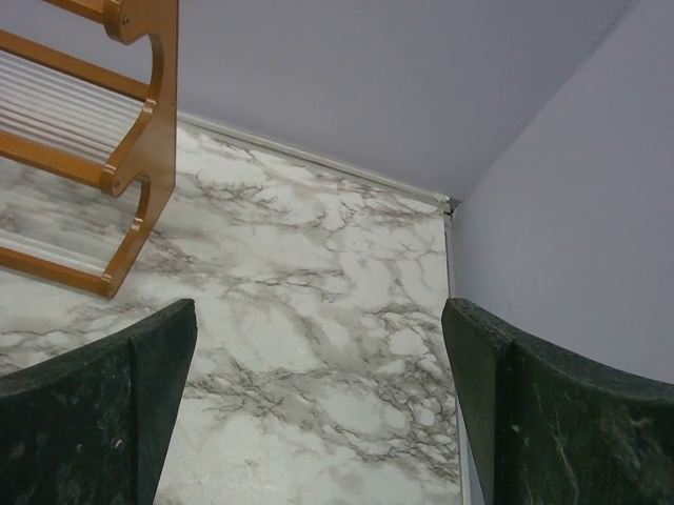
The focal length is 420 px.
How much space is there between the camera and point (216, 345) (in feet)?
1.579

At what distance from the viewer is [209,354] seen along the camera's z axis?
0.474 meters

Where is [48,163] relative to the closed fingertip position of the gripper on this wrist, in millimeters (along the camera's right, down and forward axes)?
(-248, -98, 211)

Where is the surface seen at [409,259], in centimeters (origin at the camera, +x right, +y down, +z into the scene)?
(10.9, 0.8, 64.8)

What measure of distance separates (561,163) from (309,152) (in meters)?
0.384

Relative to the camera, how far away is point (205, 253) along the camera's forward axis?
21.28 inches

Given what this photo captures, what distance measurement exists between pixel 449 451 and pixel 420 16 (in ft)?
1.786

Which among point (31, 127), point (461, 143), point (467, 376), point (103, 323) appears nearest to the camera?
point (467, 376)

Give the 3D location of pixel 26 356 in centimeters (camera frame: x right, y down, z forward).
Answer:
(-31.5, 10.3, 41.3)

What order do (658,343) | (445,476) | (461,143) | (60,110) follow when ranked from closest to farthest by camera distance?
(658,343) → (445,476) → (60,110) → (461,143)

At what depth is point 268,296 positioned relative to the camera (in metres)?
0.536

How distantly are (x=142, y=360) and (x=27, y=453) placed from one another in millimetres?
40

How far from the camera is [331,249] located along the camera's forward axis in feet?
1.995

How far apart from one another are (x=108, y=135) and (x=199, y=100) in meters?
0.147

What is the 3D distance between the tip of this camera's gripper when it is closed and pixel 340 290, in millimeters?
429

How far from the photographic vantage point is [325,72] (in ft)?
1.948

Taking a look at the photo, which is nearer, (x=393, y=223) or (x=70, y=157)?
(x=70, y=157)

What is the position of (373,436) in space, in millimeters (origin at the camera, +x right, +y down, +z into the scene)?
(40, 213, 484)

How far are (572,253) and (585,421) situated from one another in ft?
1.546

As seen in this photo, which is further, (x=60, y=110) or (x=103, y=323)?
(x=60, y=110)

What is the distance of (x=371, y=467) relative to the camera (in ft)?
1.524

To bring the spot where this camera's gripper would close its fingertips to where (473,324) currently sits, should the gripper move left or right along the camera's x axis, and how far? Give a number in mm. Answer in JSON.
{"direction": "right", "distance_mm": 45}

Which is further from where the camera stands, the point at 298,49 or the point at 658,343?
the point at 298,49

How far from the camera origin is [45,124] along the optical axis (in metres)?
0.549

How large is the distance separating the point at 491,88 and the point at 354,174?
0.814 feet

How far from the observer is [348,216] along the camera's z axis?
65.5 centimetres

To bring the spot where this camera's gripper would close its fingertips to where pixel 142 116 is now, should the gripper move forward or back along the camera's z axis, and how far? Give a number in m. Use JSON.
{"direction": "forward", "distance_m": 0.246}
